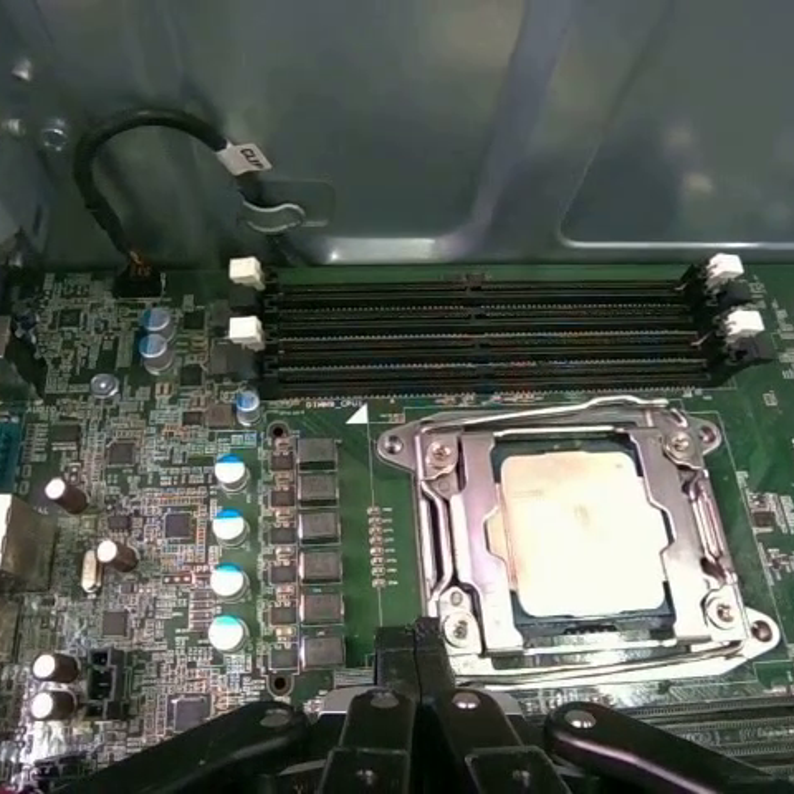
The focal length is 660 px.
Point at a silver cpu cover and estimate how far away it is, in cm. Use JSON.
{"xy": [576, 563], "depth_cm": 16.9}
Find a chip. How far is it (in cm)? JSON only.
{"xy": [124, 450], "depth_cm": 18.1}
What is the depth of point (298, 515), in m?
0.17
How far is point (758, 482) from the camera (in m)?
0.19
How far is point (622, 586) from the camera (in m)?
0.17
